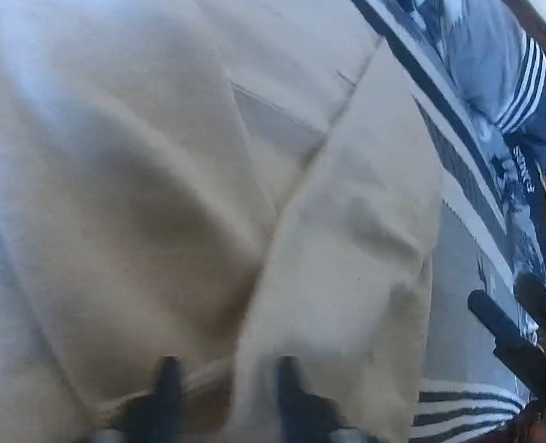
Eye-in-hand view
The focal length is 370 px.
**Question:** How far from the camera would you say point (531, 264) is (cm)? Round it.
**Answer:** From the lens, point (531, 264) is about 81 centimeters away.

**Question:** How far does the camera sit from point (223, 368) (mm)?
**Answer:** The depth of point (223, 368) is 145 millimeters.

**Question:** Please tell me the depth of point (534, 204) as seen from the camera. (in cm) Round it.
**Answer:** Point (534, 204) appears at a camera distance of 86 centimeters.

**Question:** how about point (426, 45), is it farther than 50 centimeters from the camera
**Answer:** Yes

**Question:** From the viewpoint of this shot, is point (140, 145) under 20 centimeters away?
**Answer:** Yes

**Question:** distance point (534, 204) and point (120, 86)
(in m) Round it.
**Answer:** Taking depth into account, point (534, 204) and point (120, 86) are 1.07 meters apart.

